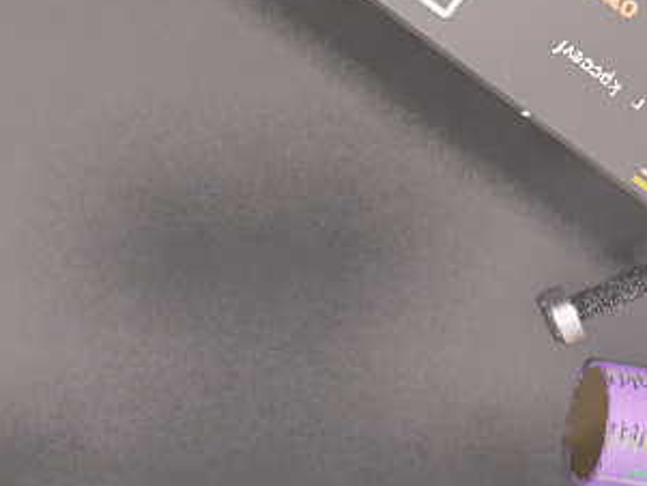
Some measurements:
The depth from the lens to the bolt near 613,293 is 28 cm.
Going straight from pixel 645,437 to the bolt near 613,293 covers 3 cm.
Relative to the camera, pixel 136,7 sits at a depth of 27 cm.
